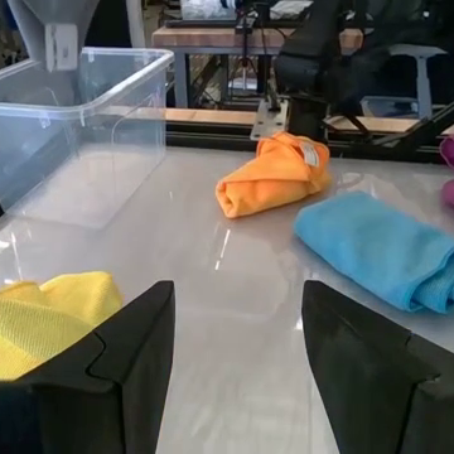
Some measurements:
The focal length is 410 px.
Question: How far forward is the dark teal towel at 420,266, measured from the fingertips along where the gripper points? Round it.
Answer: Approximately 23 cm.

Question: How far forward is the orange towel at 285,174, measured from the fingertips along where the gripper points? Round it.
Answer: Approximately 37 cm.

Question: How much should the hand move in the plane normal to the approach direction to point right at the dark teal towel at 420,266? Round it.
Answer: Right by 18 cm; down by 9 cm.

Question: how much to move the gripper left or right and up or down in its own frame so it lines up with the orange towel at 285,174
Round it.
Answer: Right by 8 cm; down by 4 cm.

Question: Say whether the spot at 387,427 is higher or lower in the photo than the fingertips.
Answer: Lower.

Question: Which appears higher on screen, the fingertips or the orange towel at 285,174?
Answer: The orange towel at 285,174.

